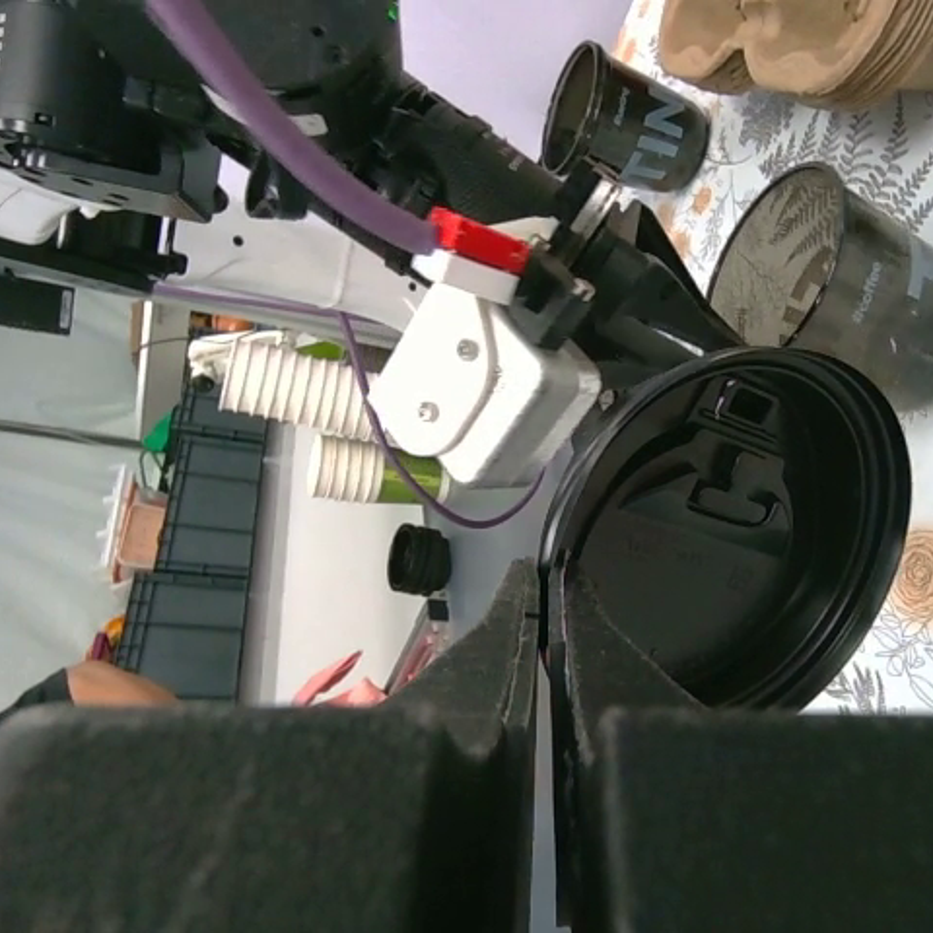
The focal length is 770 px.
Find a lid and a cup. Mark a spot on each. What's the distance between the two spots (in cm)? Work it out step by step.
Lid: at (731, 514), depth: about 16.4 cm
Cup: at (615, 117), depth: about 51.1 cm
Offset across the image: about 24.9 cm
Depth offset = 51.1 - 16.4 = 34.7 cm
Straight-line distance = sqrt(offset across the image^2 + depth offset^2) = sqrt(24.9^2 + 34.7^2) = 42.7 cm
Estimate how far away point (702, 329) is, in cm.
27.6
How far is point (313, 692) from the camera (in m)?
1.153
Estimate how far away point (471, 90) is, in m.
0.794
